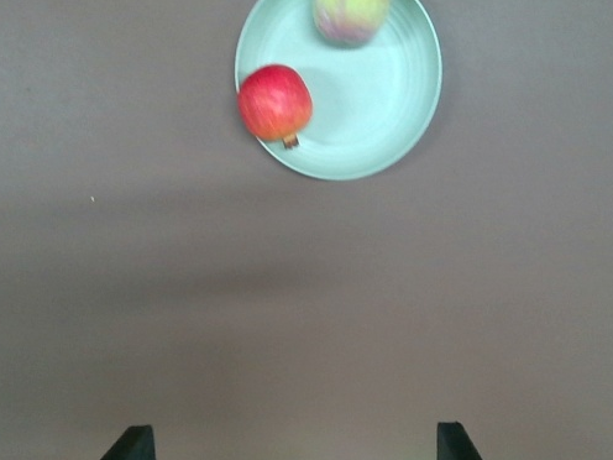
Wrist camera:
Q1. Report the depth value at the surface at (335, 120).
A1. 0.554 metres

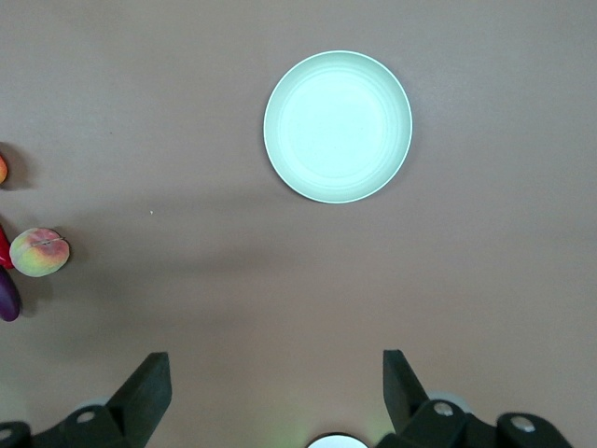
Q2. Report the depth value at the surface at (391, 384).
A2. 0.136 metres

